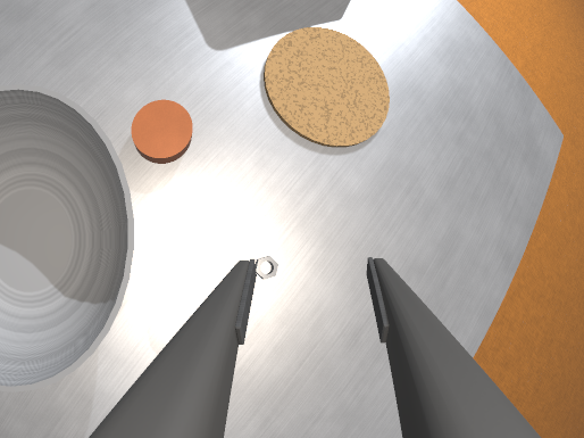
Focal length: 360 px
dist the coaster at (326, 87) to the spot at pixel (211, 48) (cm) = 8.7
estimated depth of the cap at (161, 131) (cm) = 20.3
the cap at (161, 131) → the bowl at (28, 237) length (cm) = 10.5
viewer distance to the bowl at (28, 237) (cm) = 17.9
